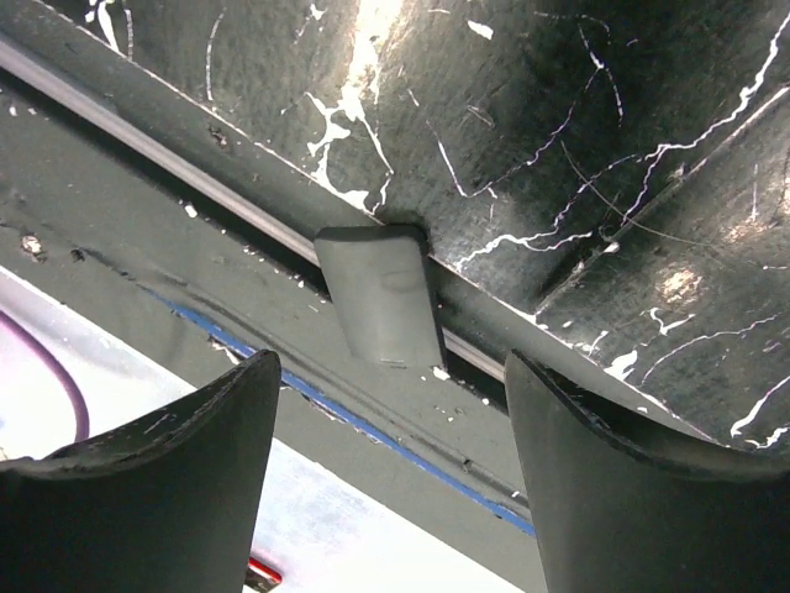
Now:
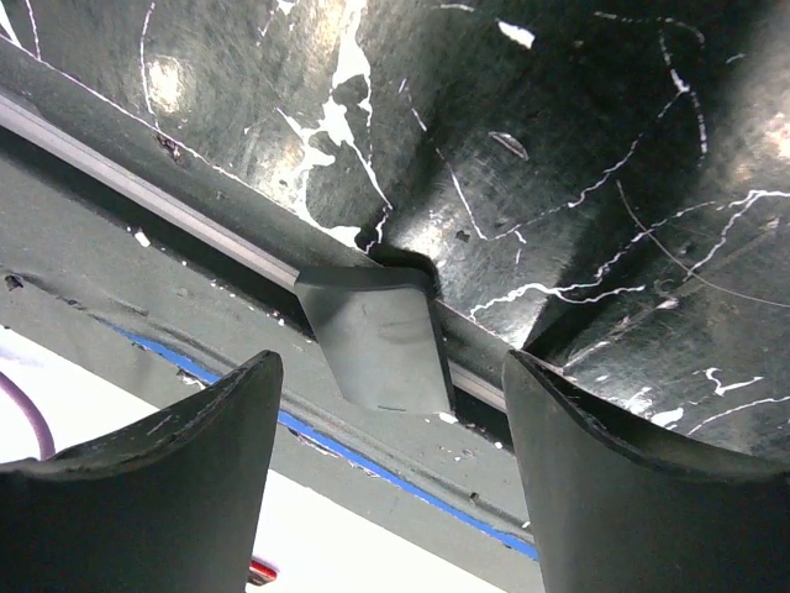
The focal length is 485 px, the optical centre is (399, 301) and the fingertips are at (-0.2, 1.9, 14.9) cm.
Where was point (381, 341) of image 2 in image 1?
[383, 291]
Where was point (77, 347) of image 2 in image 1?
[121, 320]
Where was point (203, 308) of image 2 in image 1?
[235, 274]
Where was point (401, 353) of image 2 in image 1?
[400, 304]
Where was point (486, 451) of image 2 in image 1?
[476, 409]
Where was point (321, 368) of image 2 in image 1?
[333, 329]
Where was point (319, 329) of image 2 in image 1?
[333, 283]
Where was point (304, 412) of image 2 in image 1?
[316, 378]
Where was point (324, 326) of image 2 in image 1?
[337, 279]
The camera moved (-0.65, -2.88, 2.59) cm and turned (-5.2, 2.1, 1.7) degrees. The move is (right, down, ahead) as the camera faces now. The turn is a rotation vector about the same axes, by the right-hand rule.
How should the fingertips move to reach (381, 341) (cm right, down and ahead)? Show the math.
Same point in image 1: (383, 291)
Lens distortion: small
Corrected for the turn = (383, 291) rotated by (5.2, -2.1, -1.7) degrees = (364, 247)
Disparity in y = 247 - 341 = -94 px
Pixels from centre = 247 - 301 = -54 px
Depth = (focal length × move down - pixels from centre × move ahead) / disparity = (485 × (-2.88) - (-54) × 2.59) / (-94) = (-1396.8 - (-139.86)) / (-94) = -1256.94 / (-94) = 13.4 cm
Right of the camera = (x - centre x) × depth / focal length = (381 - 399) × 13.4 / 485 = -0.5 cm
Down from the camera = (y - centre y) × depth / focal length = (341 - 301) × 13.4 / 485 = 1.1 cm
From the fingertips = (right, down, depth) - fingertips = (-0.5, 1.1, 13.4) - (-0.2, 1.9, 14.9) = (-0.3, -0.8, -1.5) cm
Is that point where the fingertips would close? maybe
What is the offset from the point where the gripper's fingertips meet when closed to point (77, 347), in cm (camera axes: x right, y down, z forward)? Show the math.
Same point in image 1: (121, 320)
Lens distortion: small
Corrected for the turn = (121, 320) rotated by (5.2, -2.1, -1.7) degrees = (97, 285)
Disparity in y = 285 - 347 = -62 px
Pixels from centre = 285 - 301 = -16 px
Depth = (focal length × move down - pixels from centre × move ahead) / disparity = (485 × (-2.88) - (-16) × 2.59) / (-62) = (-1396.8 - (-41.44)) / (-62) = -1355.36 / (-62) = 21.9 cm
Right of the camera ≈ -14.8 cm
Down from the camera ≈ 2.1 cm
From the fingertips = (right, down, depth) - fingertips = (-14.8, 2.1, 21.9) - (-0.2, 1.9, 14.9) = (-14.6, 0.2, 7.0) cm
Is that point where the fingertips would close? no
